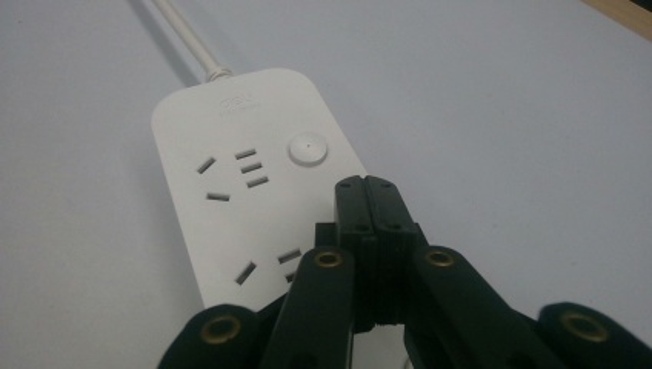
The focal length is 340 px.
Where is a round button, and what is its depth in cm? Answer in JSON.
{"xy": [308, 146], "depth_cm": 12.5}
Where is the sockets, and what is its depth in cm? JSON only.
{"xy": [231, 176], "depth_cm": 11.8}
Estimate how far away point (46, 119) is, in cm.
15.6
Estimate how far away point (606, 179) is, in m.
0.179
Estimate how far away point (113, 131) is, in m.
0.157
